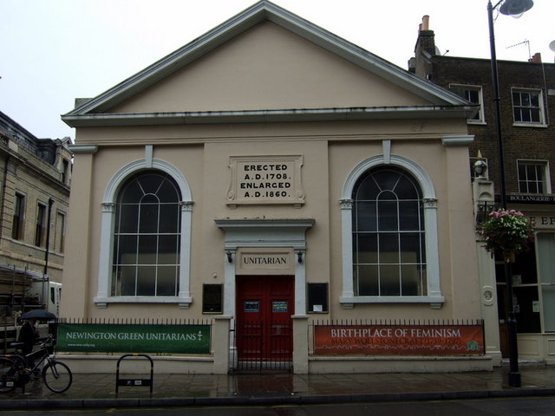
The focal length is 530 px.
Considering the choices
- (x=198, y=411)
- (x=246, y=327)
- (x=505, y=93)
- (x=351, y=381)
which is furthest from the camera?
(x=505, y=93)

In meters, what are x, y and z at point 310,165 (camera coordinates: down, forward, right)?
(-1.20, 15.20, 0.93)

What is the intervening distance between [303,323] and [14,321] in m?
12.0

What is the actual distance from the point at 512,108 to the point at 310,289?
13318 mm

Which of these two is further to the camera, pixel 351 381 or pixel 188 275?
pixel 188 275

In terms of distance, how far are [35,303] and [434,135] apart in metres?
16.8

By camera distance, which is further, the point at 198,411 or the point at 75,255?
the point at 75,255

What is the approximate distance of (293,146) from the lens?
50.4 ft

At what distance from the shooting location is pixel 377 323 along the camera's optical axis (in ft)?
46.9

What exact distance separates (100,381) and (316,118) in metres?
8.92

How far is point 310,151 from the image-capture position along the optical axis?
15.3m

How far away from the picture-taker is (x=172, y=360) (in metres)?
13.8

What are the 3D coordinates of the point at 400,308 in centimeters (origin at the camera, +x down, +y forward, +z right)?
(273, 1455, 334)

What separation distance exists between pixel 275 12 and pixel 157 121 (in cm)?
471

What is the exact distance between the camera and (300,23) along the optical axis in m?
15.6

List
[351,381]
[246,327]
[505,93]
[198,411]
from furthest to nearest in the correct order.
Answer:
[505,93] > [246,327] > [351,381] > [198,411]

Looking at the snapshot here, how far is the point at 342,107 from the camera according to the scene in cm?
1543

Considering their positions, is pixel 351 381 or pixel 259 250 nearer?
pixel 351 381

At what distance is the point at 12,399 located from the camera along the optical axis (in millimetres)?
10500

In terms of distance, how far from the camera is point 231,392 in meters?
11.1

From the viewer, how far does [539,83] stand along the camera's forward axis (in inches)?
880

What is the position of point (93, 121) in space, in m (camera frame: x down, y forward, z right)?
(-2.54, 15.70, -5.41)

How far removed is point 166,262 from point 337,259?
16.1ft
